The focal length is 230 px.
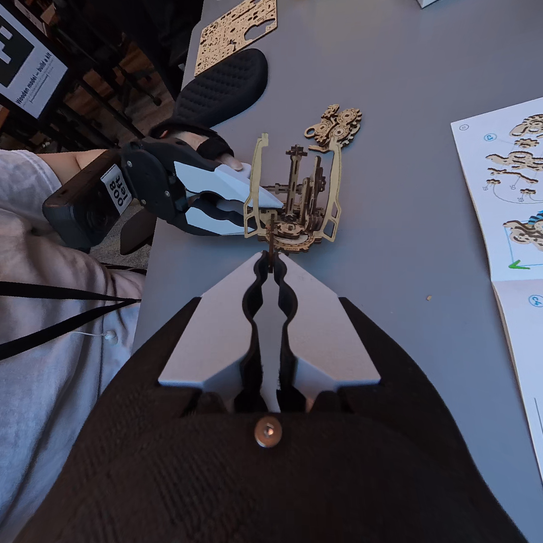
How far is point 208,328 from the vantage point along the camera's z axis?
81mm

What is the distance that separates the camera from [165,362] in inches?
2.73

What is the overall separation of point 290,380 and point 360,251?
0.163 m

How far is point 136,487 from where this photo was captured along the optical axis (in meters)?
0.043

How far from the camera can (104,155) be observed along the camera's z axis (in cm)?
22.7

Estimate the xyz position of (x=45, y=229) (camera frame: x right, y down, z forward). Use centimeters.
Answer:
(-34.2, -6.3, 34.7)

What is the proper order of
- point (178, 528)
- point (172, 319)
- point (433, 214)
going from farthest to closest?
point (433, 214) > point (172, 319) > point (178, 528)

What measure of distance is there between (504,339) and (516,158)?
140 mm

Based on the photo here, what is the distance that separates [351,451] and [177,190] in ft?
0.810

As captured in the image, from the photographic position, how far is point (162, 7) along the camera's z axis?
843 millimetres

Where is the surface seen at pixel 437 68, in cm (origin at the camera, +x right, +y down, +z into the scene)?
(17.1, -20.9, 23.7)

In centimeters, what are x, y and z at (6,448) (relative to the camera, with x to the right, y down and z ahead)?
(-25.5, 17.0, 22.1)

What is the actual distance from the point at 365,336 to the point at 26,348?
347mm

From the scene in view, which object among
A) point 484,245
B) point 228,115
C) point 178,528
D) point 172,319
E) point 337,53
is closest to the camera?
point 178,528

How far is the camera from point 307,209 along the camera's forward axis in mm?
177

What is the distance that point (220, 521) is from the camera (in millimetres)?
39

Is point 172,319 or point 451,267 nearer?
point 172,319

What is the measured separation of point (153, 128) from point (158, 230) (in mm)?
146

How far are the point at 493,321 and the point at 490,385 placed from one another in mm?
42

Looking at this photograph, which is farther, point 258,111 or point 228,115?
point 228,115

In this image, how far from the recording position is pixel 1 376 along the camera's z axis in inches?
9.22

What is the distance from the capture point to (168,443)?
0.048 m

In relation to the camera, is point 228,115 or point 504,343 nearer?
point 504,343
